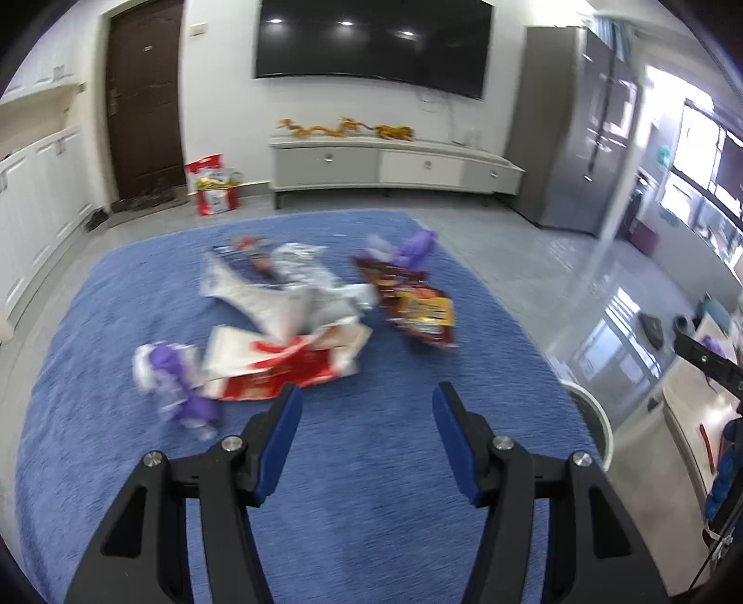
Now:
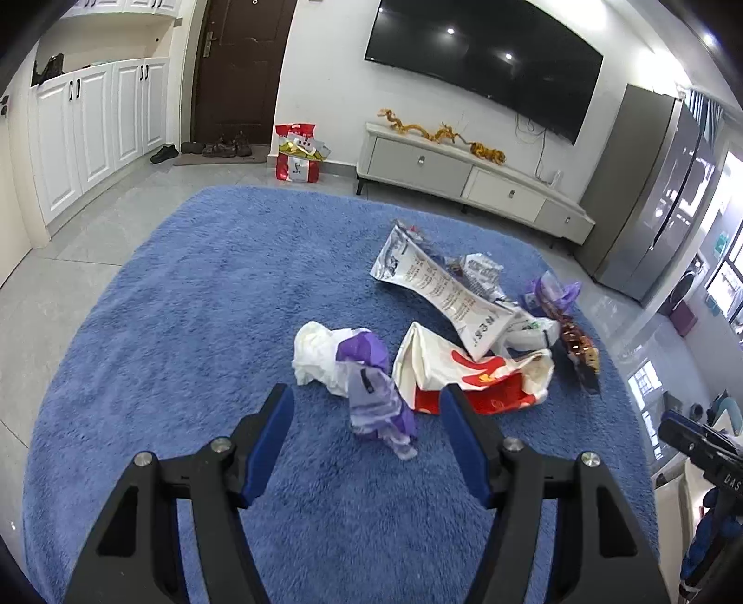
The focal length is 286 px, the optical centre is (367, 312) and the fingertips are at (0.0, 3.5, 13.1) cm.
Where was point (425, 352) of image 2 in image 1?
[217, 350]
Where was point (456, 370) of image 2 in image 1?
[246, 359]
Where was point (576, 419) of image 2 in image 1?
[435, 381]
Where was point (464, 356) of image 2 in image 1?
[268, 343]
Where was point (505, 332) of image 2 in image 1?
[314, 311]
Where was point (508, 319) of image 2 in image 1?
[303, 299]
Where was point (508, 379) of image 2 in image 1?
[302, 357]
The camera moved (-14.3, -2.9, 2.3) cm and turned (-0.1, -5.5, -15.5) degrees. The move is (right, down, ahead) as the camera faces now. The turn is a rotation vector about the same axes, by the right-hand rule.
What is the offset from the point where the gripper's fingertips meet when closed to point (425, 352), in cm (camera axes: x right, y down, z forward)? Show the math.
In image 1: (217, 350)
Lens distortion: too large to triangulate
Estimated depth ≈ 19.6 cm
Right of the camera = (x - centre x) × depth / focal length = (425 - 367) × 19.6 / 286 = 4.0 cm
Down from the camera = (y - centre y) × depth / focal length = (352 - 312) × 19.6 / 286 = 2.7 cm
From the fingertips = (right, down, depth) - fingertips = (4.0, 2.7, 19.6) - (0.0, 3.5, 13.1) = (4.0, -0.8, 6.5) cm
Would the fingertips close on that exact spot? no
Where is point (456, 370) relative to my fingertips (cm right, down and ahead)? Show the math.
In image 1: (246, 359)
Lens distortion: small
With the camera's turn undone = (246, 359) rotated by (0.1, 5.5, 15.5) degrees = (269, 328)
Disparity in x = 269 - 456 = -187 px
Pixels from centre = 269 - 367 = -98 px
Depth = (focal length × move right - pixels from centre × move ahead) / disparity = (286 × (-14.3) - (-98) × 2.3) / (-187) = (-4089.8 - (-225.4)) / (-187) = -3864.4 / (-187) = 20.7 cm
Right of the camera ≈ 6.7 cm
Down from the camera ≈ 4.4 cm
From the fingertips = (right, down, depth) - fingertips = (6.7, 4.4, 20.7) - (0.0, 3.5, 13.1) = (6.7, 0.9, 7.6) cm
Would the fingertips close on that exact spot? no
